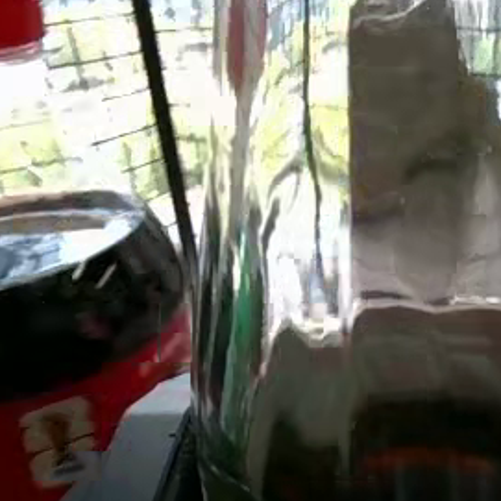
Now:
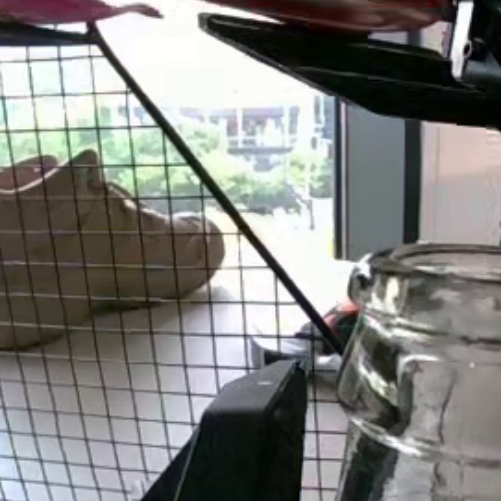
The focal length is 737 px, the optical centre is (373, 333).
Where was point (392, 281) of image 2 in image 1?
moved
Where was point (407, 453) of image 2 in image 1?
moved
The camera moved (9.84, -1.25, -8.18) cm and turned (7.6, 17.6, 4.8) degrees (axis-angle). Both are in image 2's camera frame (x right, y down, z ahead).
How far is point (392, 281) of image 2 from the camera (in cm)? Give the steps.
In image 1: it moved, so can't triangulate
Depth by eye: about 7.5 cm
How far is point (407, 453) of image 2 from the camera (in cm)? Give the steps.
In image 1: it moved, so can't triangulate
Depth by eye: about 7.3 cm
